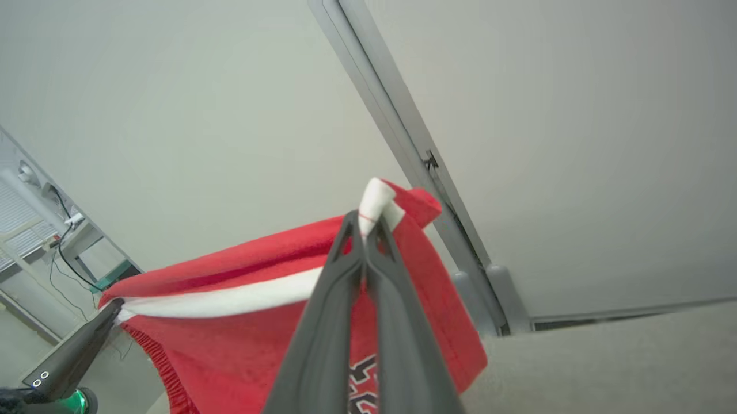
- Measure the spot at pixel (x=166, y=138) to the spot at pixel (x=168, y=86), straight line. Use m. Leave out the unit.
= 0.125
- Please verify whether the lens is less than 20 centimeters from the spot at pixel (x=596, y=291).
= No
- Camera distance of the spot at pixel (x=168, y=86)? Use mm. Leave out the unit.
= 547
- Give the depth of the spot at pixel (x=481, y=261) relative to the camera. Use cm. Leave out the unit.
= 55.5
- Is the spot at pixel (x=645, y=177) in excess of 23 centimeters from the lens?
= Yes
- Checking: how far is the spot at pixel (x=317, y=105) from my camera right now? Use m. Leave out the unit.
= 0.483
